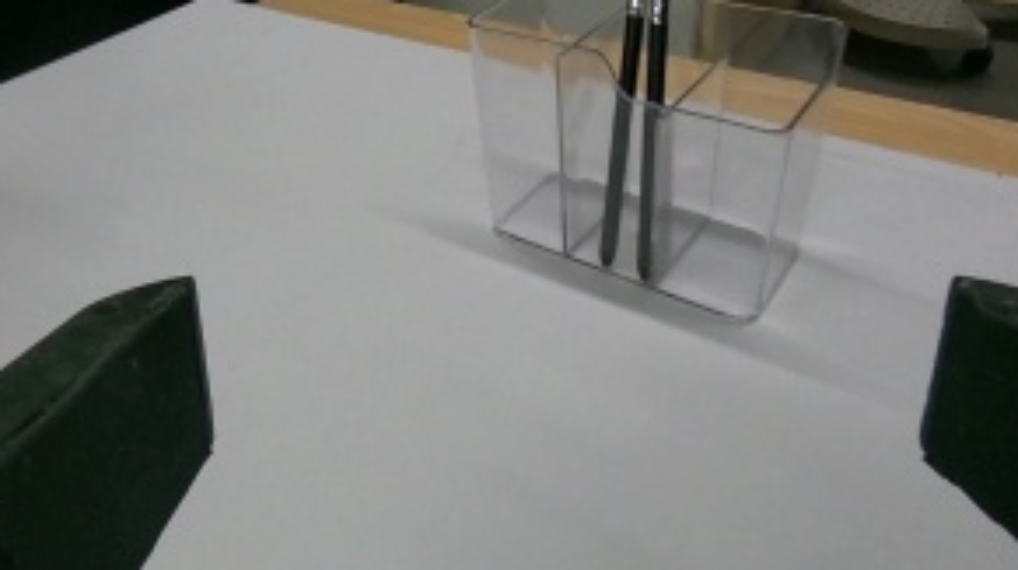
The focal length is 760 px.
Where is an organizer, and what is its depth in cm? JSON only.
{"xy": [750, 54], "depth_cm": 29.1}
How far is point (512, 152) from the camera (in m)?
0.318
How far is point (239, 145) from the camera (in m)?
0.446
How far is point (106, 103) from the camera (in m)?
0.507
